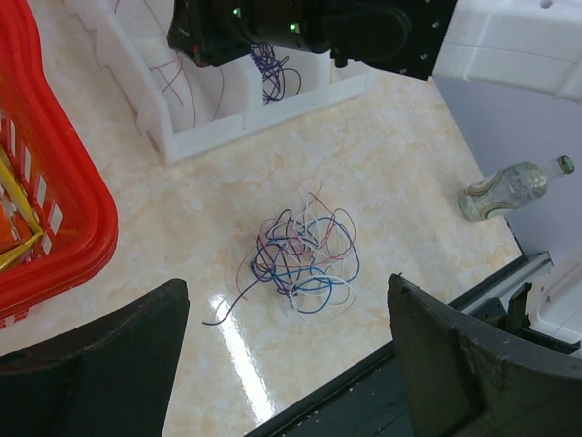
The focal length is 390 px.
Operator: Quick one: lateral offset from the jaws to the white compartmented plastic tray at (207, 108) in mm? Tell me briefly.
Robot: Around 100 mm left.
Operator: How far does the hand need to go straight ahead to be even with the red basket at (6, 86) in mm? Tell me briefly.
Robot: About 69 mm along the axis.
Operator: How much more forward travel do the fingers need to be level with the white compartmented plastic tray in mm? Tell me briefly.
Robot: 350 mm ahead.
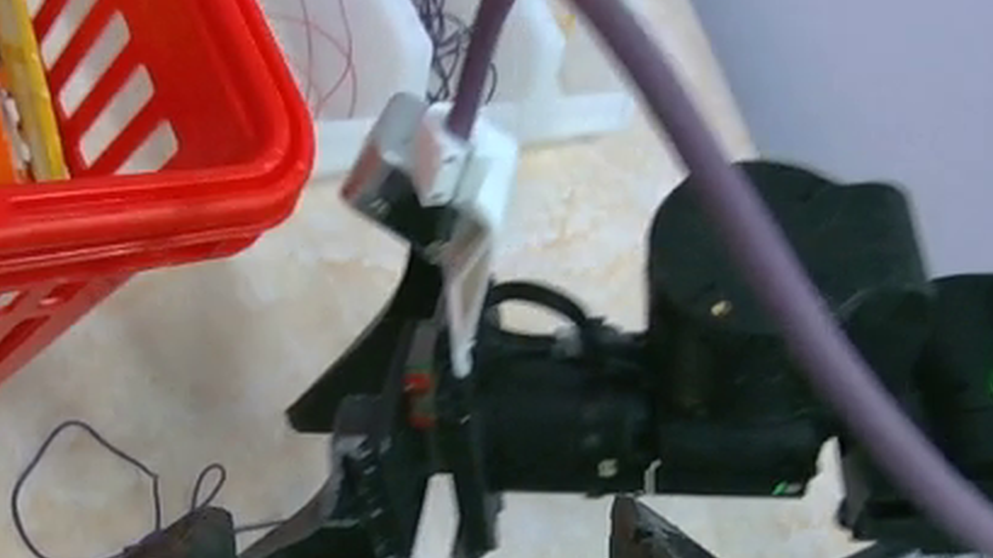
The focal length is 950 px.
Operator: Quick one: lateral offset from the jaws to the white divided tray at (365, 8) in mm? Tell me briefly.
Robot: Around 31 mm left.
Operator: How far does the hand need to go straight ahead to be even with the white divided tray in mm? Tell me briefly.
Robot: About 415 mm along the axis.
